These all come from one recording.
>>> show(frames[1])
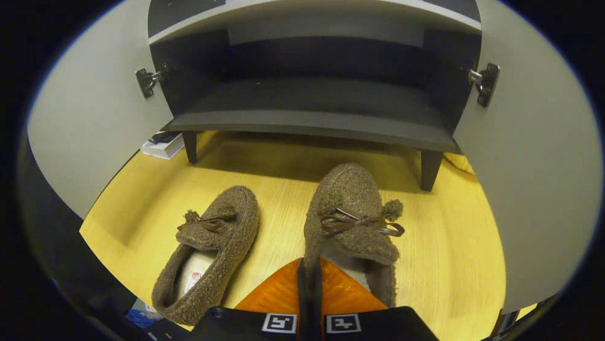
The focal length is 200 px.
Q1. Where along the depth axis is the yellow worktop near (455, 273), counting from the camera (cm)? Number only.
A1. 16.5

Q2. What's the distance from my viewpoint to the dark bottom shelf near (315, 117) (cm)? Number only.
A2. 23.9

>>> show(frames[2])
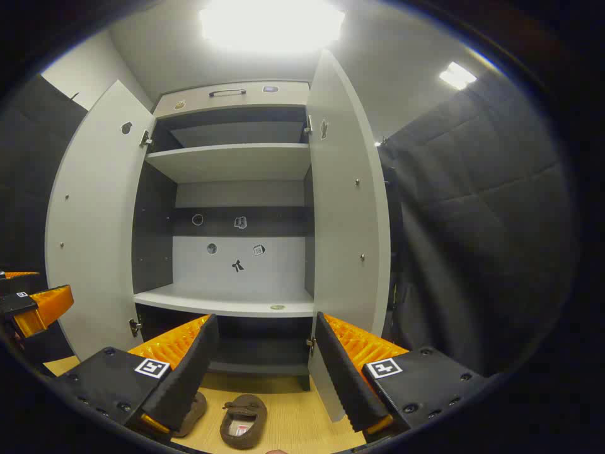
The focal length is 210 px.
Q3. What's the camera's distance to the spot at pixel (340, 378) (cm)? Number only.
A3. 7.8

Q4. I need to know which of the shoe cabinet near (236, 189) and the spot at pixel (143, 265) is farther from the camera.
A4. shoe cabinet near (236, 189)

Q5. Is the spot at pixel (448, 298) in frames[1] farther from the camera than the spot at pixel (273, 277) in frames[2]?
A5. no

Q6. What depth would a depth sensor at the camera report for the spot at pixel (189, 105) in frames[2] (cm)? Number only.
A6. 43.6

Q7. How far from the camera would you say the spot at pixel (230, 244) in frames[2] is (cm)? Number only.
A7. 67.1

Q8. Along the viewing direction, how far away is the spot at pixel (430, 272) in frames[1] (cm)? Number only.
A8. 17.6

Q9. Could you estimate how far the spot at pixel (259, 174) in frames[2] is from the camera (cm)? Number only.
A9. 67.2

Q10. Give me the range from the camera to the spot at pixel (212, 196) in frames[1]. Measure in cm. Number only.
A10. 30.0

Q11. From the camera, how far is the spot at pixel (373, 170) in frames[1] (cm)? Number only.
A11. 32.0

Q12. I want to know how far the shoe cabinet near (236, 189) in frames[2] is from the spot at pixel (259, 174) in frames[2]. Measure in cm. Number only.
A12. 11.3

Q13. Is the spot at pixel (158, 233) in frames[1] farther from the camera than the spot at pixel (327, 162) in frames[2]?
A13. no

